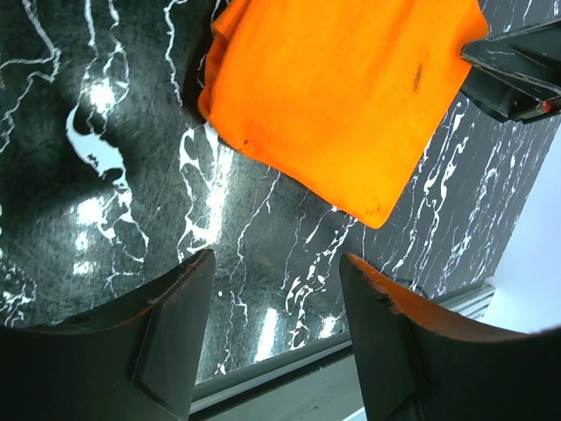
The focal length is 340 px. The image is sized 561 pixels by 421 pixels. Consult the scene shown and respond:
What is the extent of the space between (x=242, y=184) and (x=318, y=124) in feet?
0.20

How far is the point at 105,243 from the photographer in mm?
182

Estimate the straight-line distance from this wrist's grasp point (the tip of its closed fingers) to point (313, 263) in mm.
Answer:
161

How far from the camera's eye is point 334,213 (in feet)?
0.98

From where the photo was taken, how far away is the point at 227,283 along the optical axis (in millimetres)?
249

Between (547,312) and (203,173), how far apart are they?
83.3cm

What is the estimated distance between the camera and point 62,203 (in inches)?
6.39

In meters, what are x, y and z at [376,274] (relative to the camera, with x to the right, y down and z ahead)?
(0.031, 0.020, 0.111)

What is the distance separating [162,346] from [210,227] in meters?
0.14

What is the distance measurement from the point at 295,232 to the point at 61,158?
170mm

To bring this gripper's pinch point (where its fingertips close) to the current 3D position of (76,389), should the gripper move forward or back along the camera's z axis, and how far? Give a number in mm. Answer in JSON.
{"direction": "back", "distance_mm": 95}

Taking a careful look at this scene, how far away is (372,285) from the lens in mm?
102

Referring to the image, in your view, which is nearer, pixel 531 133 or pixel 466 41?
pixel 466 41

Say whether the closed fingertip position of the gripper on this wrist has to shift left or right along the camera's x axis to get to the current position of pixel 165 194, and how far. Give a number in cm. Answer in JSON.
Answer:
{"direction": "left", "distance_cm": 6.4}

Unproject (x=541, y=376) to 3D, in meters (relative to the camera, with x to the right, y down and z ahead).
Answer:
(0.031, 0.020, 0.041)

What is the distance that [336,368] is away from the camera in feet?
1.34

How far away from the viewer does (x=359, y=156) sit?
246mm

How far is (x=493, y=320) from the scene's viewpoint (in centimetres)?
80.0

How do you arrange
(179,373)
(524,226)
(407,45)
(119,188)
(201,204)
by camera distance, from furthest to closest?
(524,226) → (407,45) → (201,204) → (119,188) → (179,373)

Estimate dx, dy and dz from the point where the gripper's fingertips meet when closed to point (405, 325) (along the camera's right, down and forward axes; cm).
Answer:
(2.9, 0.5, -7.5)

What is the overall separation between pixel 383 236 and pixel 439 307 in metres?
0.29

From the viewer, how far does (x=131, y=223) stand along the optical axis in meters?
0.19

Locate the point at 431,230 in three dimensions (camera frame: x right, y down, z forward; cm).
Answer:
(19.6, 2.1, 44.4)

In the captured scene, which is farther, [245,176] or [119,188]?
[245,176]

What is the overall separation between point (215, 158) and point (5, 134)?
0.10 meters

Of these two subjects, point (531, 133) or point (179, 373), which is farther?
point (531, 133)

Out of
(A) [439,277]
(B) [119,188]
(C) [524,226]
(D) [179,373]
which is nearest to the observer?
(D) [179,373]
